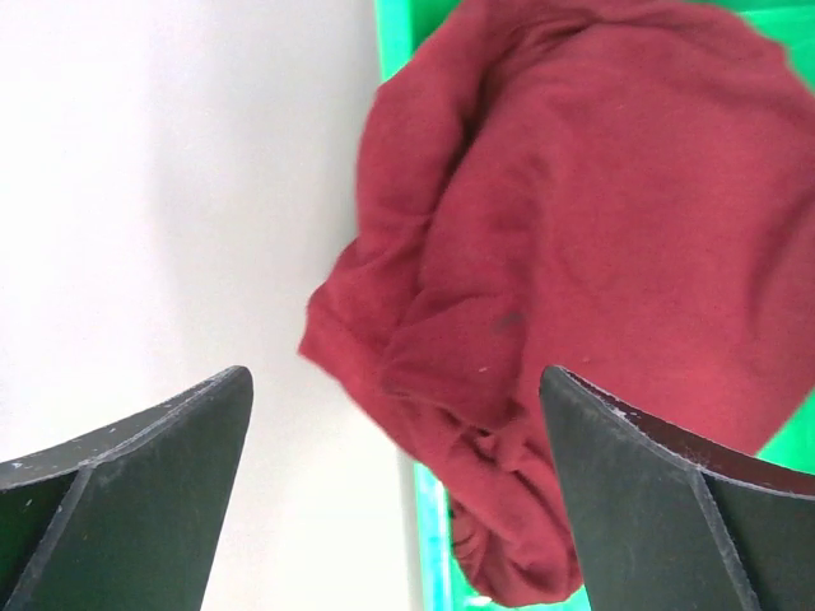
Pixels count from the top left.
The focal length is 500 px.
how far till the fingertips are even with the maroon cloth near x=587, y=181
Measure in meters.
0.108 meters
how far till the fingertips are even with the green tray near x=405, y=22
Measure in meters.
0.115 meters
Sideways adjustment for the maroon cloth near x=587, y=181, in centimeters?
Right 8.5 centimeters
